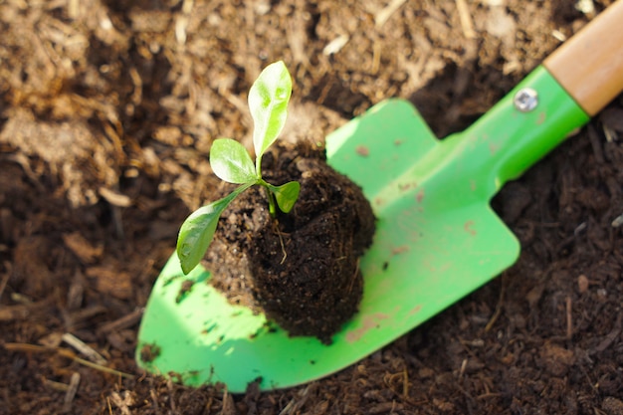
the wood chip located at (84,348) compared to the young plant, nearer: The young plant
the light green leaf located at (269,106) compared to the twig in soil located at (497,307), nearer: The light green leaf
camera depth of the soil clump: 240 millimeters
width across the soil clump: 49 millimeters
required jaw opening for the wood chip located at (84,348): 3 millimeters
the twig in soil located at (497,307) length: 17 millimeters
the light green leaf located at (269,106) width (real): 9 millimeters
